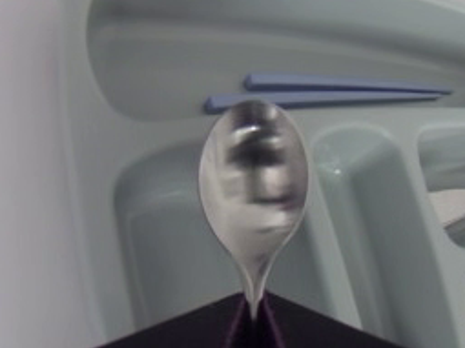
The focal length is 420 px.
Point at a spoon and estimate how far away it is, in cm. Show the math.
Location: (252, 166)
Edge pixels: (205, 209), (303, 209)
Size in pixels = 303 - 205 = 98 px
True size: about 2.3 cm
Distance from the camera = focal length * true size / size in pixels = 420 * 2.3 / 98 = 9.9 cm
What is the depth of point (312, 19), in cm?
20.3
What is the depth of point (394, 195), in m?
0.159
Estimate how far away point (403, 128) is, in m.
0.161
